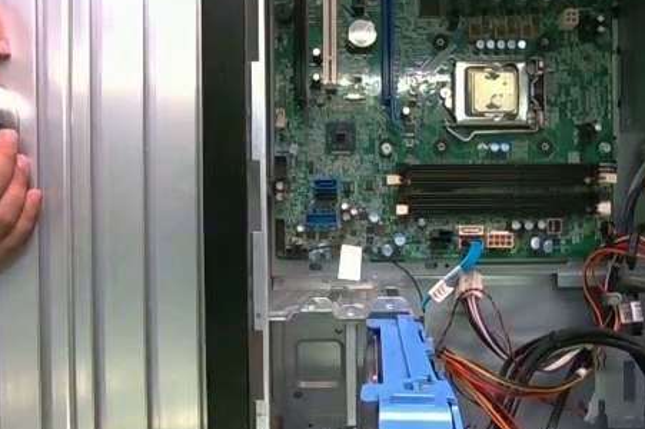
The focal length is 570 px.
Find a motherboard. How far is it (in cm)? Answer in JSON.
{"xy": [442, 62], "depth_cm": 40.6}
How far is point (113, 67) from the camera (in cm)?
41.9
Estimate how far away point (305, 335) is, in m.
0.424
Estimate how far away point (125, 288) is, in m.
0.423
